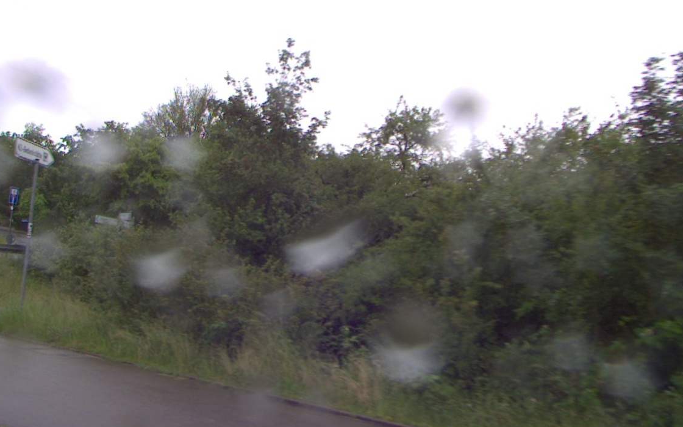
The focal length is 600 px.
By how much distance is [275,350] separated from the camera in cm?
835

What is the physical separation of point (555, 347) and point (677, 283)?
6.00ft

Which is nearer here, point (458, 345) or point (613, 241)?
point (613, 241)

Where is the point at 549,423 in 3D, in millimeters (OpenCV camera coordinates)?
(2273, 2222, 6598)

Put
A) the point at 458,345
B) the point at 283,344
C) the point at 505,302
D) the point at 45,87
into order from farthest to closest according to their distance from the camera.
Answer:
the point at 505,302
the point at 283,344
the point at 458,345
the point at 45,87

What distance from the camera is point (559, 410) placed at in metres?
6.72

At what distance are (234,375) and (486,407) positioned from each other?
3.30 metres

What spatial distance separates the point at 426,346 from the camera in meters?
7.64

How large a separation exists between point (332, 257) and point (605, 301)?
5.40 metres

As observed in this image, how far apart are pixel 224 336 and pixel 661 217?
5.97 meters

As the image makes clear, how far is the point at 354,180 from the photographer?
17.8 metres

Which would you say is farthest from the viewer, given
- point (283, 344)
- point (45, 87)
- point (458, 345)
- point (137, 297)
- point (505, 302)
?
point (137, 297)

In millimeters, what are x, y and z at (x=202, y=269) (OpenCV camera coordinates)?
(-2182, 847, 9240)

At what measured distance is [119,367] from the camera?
27.6 feet

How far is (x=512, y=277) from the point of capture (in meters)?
9.27

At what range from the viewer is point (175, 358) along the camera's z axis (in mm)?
8516

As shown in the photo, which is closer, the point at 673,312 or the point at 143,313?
the point at 673,312

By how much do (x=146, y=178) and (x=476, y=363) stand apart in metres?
20.8

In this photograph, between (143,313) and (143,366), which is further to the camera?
(143,313)

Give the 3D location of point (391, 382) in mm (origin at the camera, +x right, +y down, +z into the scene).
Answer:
(617, 2054, 7465)

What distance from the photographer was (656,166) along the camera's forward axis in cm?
727

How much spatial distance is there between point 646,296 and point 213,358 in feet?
18.6

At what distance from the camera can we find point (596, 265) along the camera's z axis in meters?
7.24
